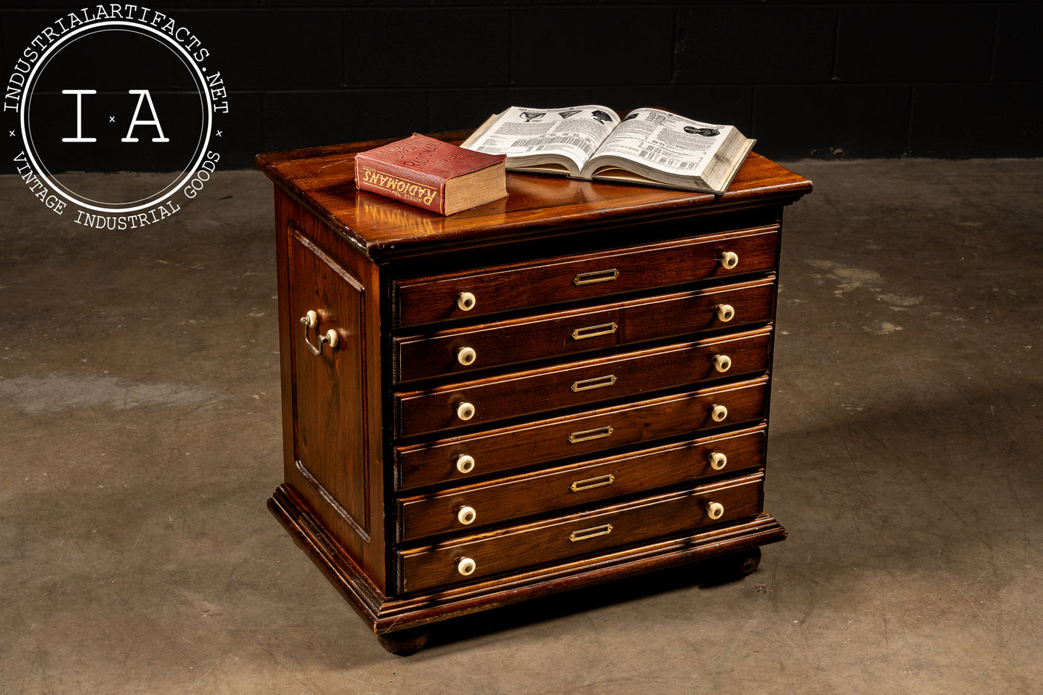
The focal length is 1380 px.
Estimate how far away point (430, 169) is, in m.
2.676
